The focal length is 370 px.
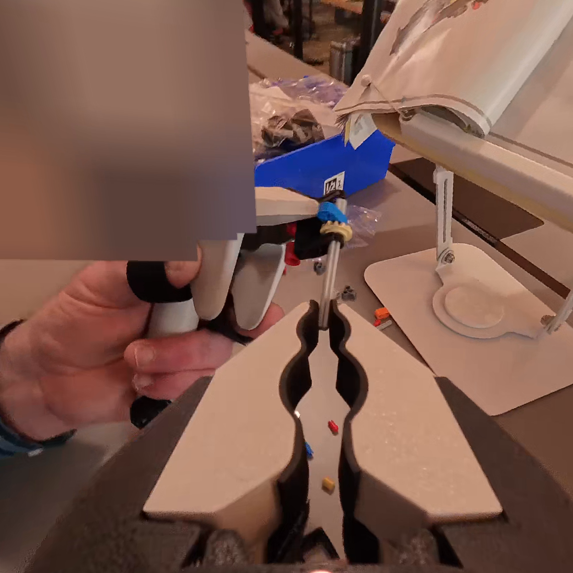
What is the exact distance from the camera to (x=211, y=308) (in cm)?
17.6

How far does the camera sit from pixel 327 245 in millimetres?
157

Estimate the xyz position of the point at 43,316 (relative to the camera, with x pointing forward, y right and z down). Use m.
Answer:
(0.219, -0.132, 0.020)

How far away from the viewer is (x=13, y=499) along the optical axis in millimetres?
265

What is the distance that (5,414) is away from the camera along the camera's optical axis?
236 millimetres

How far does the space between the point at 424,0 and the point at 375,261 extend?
0.791 feet

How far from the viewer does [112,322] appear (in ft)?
0.690

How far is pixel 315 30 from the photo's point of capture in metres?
5.107

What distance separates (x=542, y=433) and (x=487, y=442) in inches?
11.11

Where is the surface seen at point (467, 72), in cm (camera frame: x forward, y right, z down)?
(26.7, 12.7, -14.3)

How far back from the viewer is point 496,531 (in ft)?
0.171

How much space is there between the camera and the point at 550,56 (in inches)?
10.24

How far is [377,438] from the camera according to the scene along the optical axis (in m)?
0.072

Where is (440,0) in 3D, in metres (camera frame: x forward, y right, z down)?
(0.324, 0.128, -0.225)
